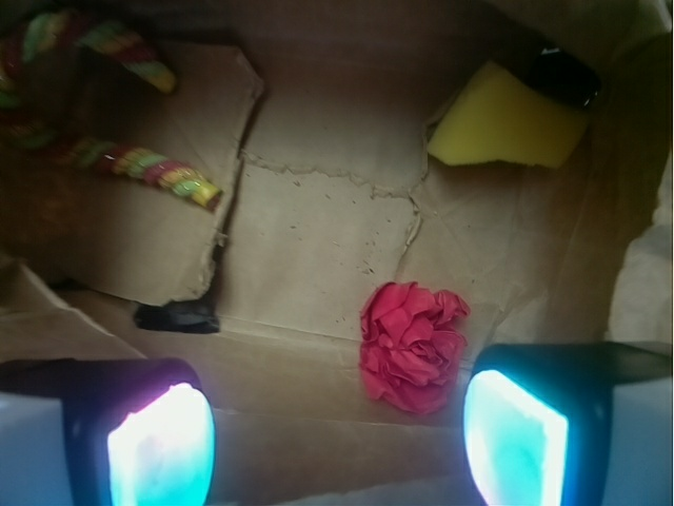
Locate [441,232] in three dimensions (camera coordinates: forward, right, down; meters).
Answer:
(0.198, 0.069, -0.014)

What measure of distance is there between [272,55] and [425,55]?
0.290 ft

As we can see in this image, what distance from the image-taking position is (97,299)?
0.197 m

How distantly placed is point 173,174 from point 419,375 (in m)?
0.162

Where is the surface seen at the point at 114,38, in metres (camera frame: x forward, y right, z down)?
(0.156, -0.099, -0.105)

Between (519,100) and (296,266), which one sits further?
(296,266)

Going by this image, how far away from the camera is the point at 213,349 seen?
0.619 feet

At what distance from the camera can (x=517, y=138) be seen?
156 millimetres

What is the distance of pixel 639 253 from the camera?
0.090 m

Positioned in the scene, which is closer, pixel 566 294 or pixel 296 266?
pixel 566 294

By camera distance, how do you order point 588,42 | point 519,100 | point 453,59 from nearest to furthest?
point 588,42 → point 519,100 → point 453,59

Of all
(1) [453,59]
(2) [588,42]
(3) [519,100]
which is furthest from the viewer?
(1) [453,59]

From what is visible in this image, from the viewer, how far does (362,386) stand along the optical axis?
17.8cm

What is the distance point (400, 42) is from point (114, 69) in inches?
6.71

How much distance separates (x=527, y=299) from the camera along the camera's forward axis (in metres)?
0.186

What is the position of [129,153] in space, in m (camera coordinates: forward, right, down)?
(0.188, -0.106, -0.058)

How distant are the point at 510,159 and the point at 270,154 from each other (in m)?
0.126

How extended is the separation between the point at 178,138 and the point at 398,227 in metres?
0.139

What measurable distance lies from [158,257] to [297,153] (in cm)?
10.1

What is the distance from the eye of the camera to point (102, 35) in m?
0.152

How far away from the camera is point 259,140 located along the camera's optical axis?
0.201 m

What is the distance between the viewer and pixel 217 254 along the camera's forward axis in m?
0.203

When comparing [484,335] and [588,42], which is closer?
[588,42]
